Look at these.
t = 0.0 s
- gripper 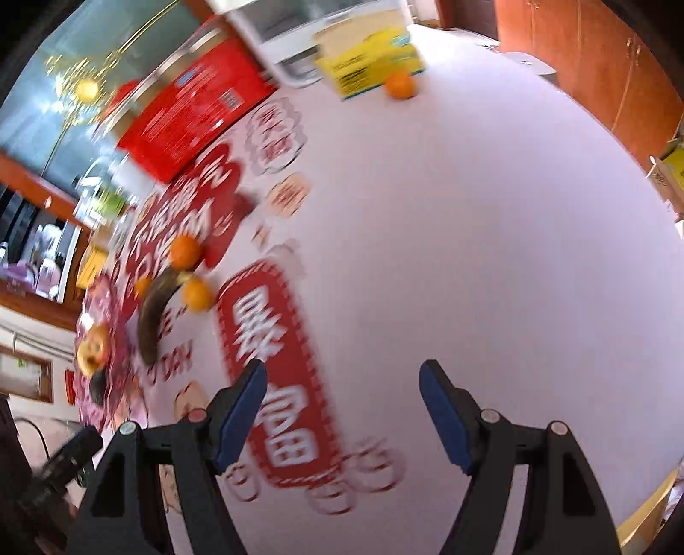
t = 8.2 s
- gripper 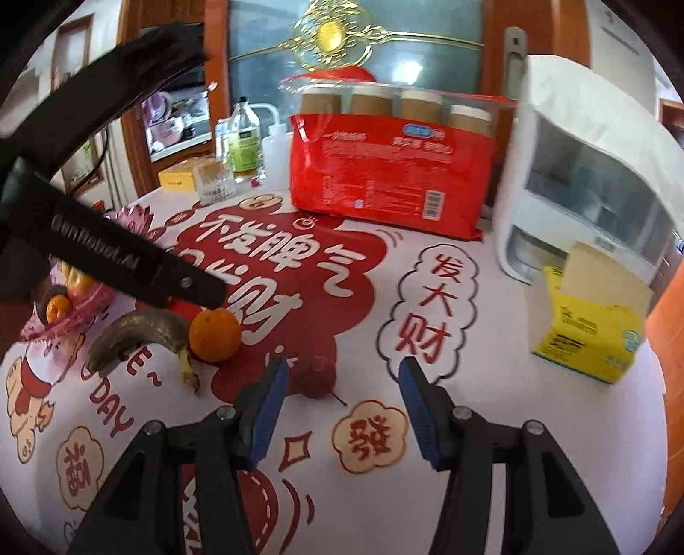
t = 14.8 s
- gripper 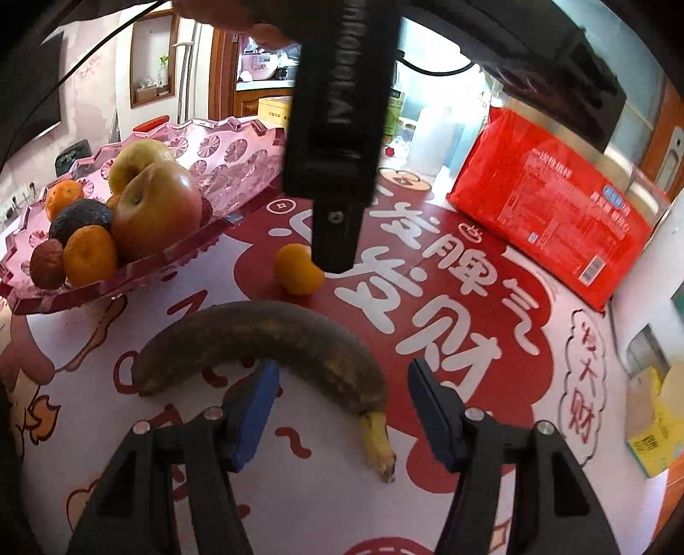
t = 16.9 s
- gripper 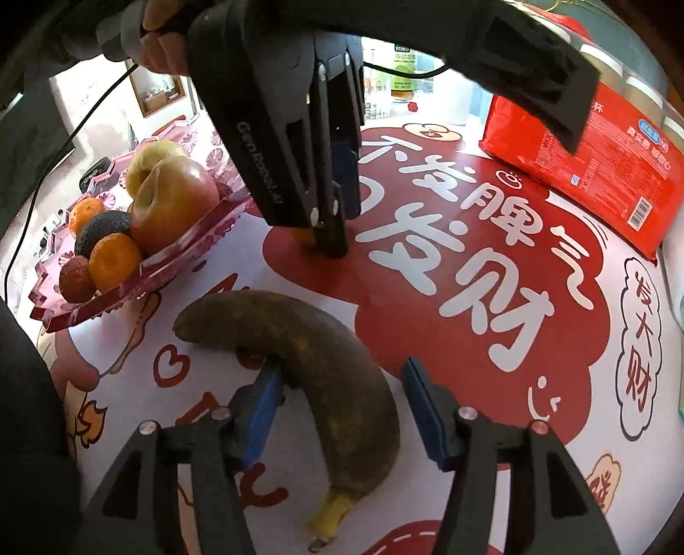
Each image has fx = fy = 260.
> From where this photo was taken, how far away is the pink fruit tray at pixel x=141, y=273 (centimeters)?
Around 7.9 centimetres
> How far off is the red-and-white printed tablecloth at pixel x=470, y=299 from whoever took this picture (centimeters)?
Around 14.6 centimetres
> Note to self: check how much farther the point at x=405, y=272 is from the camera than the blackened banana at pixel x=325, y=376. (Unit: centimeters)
Around 6.0 centimetres
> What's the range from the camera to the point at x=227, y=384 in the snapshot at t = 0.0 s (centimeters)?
Around 22.3 centimetres
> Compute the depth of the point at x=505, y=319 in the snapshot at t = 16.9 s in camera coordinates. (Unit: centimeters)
Around 13.7 centimetres
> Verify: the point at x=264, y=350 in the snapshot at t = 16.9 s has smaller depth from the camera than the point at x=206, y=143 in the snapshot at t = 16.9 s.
Yep
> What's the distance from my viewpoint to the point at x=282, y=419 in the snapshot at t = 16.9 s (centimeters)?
Around 11.6 centimetres
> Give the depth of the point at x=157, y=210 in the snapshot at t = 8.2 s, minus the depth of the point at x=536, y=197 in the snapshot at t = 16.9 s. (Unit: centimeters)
23.5 centimetres
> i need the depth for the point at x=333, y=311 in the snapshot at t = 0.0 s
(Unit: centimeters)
Around 20.7 centimetres
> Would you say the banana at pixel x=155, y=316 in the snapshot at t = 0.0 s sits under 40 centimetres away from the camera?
Yep
